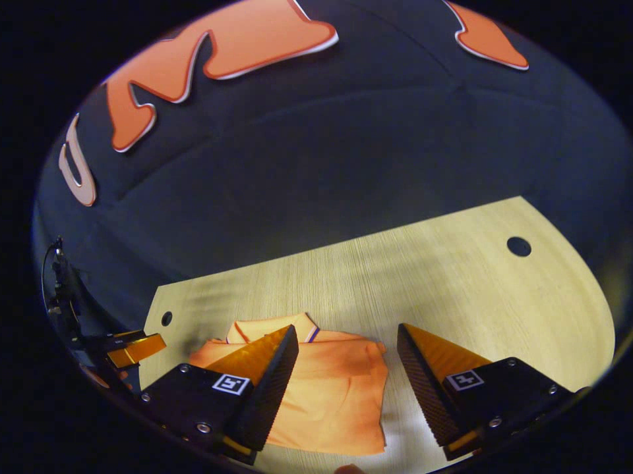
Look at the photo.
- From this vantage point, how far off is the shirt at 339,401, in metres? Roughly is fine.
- 0.18 metres
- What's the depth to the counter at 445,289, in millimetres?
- 257 millimetres
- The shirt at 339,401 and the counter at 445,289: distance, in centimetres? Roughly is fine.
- 23 centimetres
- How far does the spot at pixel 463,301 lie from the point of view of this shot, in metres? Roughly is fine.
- 0.23 metres
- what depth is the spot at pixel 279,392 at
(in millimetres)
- 85 millimetres
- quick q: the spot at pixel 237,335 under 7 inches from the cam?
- no
